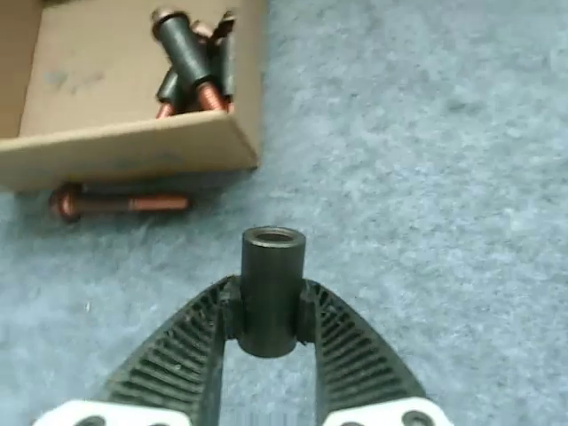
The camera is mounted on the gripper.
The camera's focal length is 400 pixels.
The photo places the upright black sleeve located at <271, 276> at a depth of 110 millimetres.
The photo places the surface at <344, 50> at a depth of 211 millimetres.
The photo places the surface at <547, 301> at a depth of 161 millimetres.
The photo places the surface at <35, 284> at a depth of 214 millimetres.
